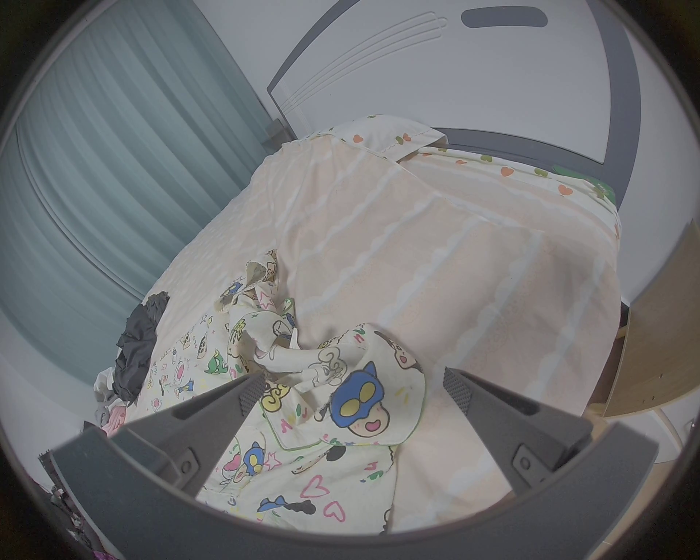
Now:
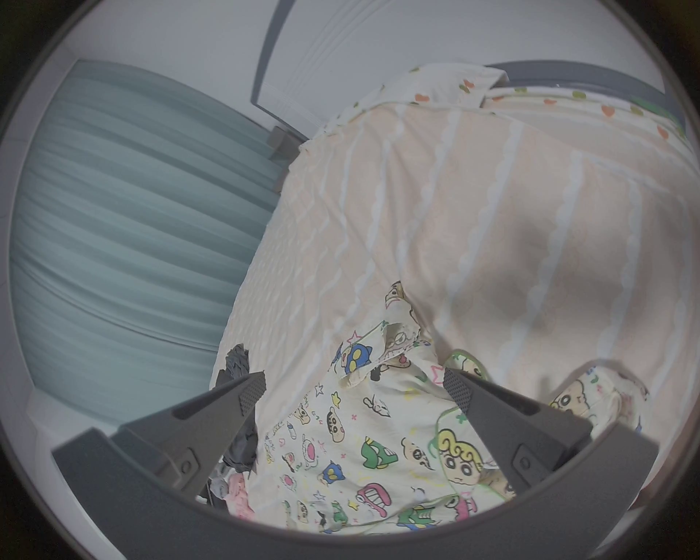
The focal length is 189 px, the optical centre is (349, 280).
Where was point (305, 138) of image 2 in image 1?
[295, 138]
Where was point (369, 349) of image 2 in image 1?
[240, 285]
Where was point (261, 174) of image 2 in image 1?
[248, 154]
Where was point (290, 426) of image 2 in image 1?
[174, 351]
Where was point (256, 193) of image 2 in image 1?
[236, 169]
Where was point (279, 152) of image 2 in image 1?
[271, 141]
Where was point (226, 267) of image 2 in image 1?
[183, 224]
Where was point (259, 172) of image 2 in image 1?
[247, 151]
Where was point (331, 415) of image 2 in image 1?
[204, 339]
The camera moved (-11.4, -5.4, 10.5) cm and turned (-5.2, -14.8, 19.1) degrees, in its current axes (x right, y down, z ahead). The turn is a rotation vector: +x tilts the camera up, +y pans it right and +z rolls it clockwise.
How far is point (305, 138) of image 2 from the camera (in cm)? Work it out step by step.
In image 1: (295, 138)
Lens distortion: too large to triangulate
Depth by eye ~ 92.5 cm
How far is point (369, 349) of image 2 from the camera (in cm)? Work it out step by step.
In image 1: (240, 285)
Lens distortion: too large to triangulate
Depth by eye ~ 21.2 cm
